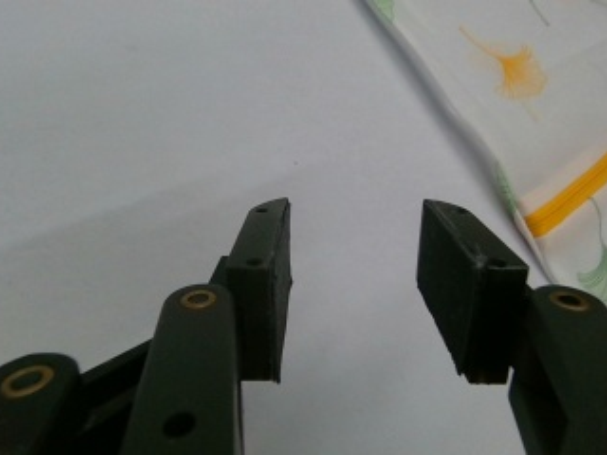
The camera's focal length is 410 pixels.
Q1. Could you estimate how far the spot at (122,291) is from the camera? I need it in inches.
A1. The depth is 5.5 inches.

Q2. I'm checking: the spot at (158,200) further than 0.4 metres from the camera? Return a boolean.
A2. False

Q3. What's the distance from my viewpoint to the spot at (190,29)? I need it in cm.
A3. About 18.2 centimetres.

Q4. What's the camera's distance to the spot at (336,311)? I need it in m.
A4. It's roughly 0.157 metres from the lens.

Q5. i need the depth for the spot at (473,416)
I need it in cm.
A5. Depth: 15.9 centimetres.

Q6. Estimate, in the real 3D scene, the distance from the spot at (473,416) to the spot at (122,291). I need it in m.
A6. About 0.139 metres.

